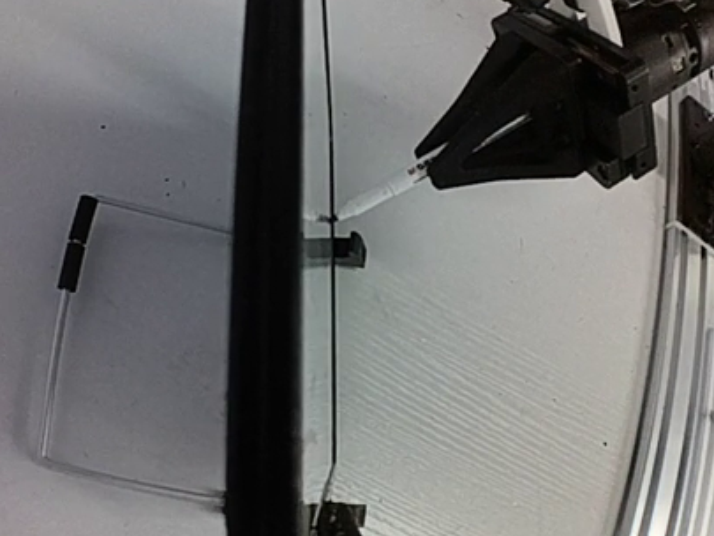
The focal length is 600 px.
[request] Checking: how far is point 231,148 from my camera right now (meters)? Roughly is fine.
[reply] 0.38
[request] How much distance separates the camera from point 355,73 (meters)? Roughly is fine.
[reply] 0.44
[request] Give me the range from the camera to point 74,342. Give it in meters. Roughly is fine.
[reply] 0.30
[request] Work out how far point 355,73 is from point 565,254. Give it in meters. Roughly is fine.
[reply] 0.22
[request] How far away does point 293,44 sit from the point where this was shot (meters)? Roughly is fine.
[reply] 0.05
